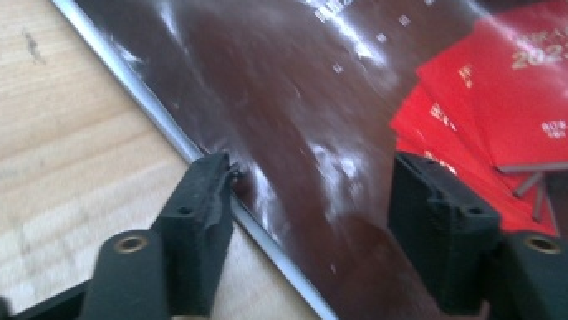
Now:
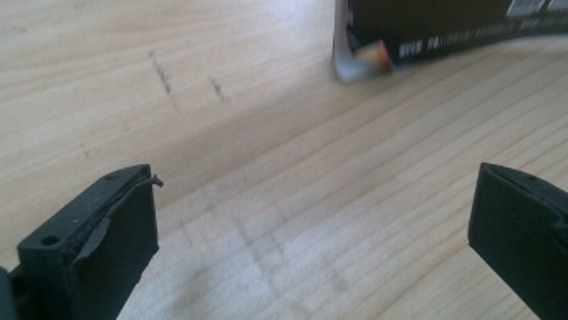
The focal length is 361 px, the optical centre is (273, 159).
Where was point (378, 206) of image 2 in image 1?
hidden
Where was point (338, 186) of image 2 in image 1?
[171, 176]
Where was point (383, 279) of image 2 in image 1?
hidden
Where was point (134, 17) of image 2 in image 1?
out of view
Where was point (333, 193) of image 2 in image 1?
[162, 184]
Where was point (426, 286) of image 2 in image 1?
[264, 306]
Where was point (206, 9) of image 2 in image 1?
out of view
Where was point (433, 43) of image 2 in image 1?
moved
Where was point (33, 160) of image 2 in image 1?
out of view
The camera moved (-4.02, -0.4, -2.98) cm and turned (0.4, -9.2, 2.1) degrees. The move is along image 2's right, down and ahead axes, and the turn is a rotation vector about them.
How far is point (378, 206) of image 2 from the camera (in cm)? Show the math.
In image 1: hidden, so can't triangulate
Estimated depth ≈ 14.4 cm
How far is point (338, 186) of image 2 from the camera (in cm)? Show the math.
In image 1: (171, 176)
Lens distortion: small
Corrected for the turn = (171, 176) rotated by (-0.4, 9.2, -2.1) degrees = (232, 181)
Shift in x = 232 − 338 = -106 px
Pixels from centre = 232 − 273 = -41 px
Depth = (focal length × move right − pixels from centre × move ahead) ÷ shift = (361 × (-4.02) − (-41) × (-2.98)) ÷ (-106) = (-1451.22 − 122.18) ÷ (-106) = -1573.4 ÷ (-106) = 14.8 cm
